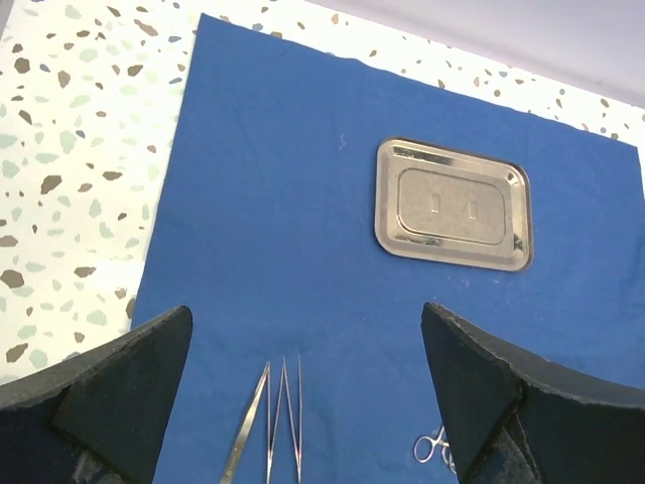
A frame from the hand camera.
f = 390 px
How far is the cloth at (x=265, y=246) laterally from where the fingertips are? Tell me briefly.
Answer: 6 cm to the left, roughly.
The cloth at (x=265, y=246): how far in front of the fingers, along the direction the hand points? Answer in a sentence.
Answer: The cloth at (x=265, y=246) is 22 cm ahead.
